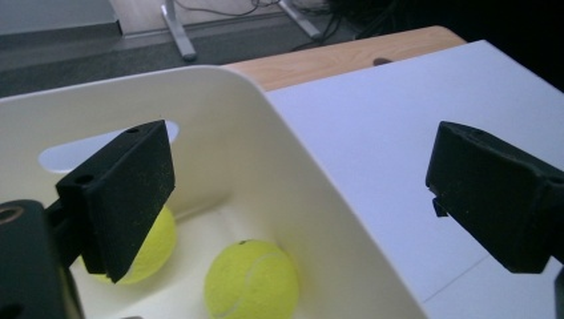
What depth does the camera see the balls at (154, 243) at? 20.5 cm
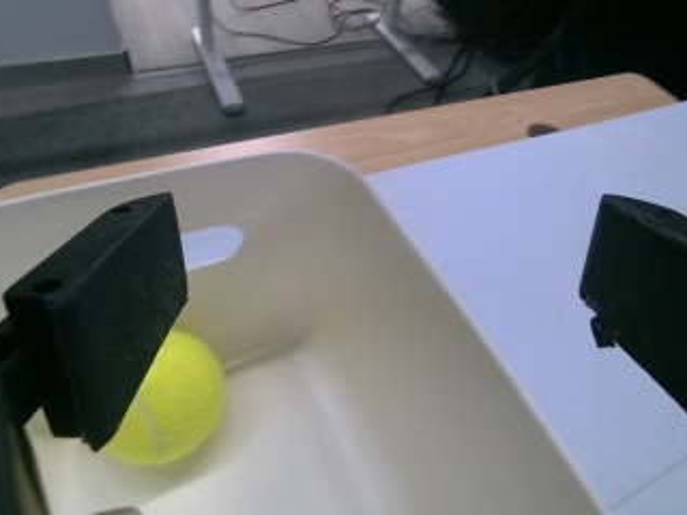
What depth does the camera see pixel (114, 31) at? 151.0 cm
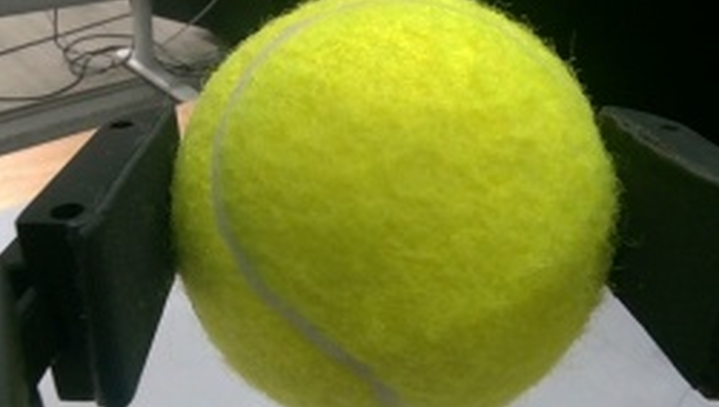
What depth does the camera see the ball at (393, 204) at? 8.1 cm
